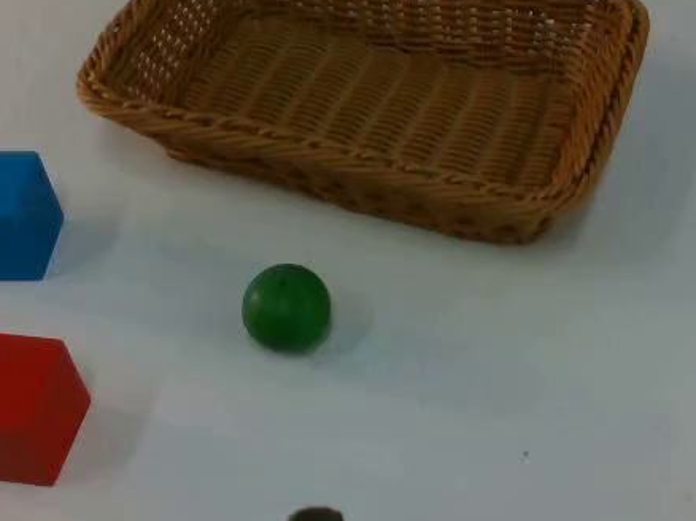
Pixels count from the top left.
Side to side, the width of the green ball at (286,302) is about 42 millimeters.
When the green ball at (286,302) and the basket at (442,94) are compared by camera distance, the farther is the basket.
